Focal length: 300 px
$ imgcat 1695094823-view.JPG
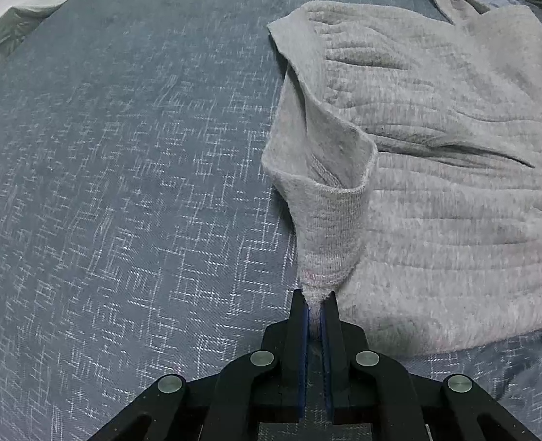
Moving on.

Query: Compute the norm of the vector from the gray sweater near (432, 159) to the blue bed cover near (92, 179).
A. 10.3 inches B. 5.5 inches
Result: A
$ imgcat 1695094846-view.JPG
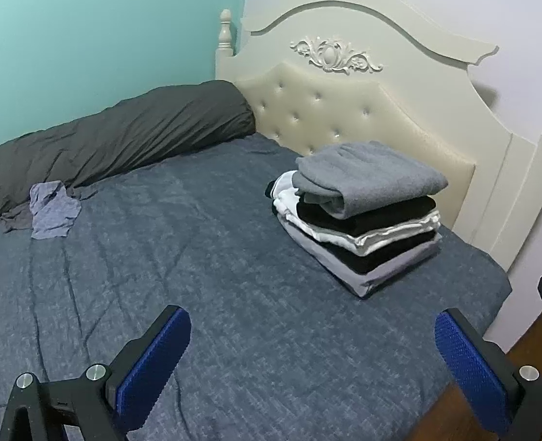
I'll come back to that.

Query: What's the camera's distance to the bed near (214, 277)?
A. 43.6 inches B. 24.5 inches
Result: B
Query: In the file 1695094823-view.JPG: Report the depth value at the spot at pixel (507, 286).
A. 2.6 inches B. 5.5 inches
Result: B
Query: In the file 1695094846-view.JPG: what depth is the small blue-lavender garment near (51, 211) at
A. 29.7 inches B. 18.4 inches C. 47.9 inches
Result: A
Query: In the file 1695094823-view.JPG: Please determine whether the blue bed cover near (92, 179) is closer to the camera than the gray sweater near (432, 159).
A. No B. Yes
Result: A
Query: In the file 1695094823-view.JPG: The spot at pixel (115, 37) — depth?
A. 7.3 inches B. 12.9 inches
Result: B
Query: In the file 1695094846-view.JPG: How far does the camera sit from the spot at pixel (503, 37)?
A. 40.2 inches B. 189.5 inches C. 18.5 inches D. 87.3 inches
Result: C
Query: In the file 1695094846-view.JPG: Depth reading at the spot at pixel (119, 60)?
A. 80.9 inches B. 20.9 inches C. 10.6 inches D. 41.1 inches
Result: D
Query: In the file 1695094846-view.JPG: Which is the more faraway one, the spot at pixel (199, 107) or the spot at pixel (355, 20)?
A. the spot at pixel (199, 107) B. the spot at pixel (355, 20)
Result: A
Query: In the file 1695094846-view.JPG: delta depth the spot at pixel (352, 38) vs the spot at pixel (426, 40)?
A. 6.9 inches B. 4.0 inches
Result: A
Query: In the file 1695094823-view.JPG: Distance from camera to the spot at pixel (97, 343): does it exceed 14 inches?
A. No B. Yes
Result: A
